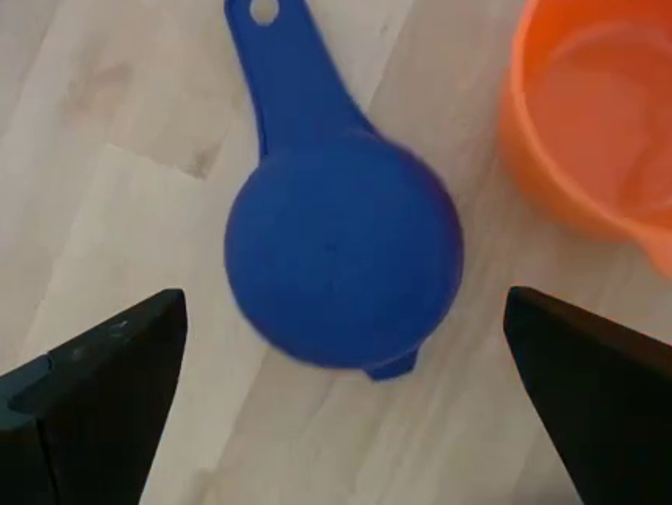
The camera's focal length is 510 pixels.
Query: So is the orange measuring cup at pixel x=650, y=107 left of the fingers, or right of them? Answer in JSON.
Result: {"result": "right"}
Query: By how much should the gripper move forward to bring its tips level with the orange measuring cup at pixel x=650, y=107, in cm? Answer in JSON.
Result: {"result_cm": 7.4}
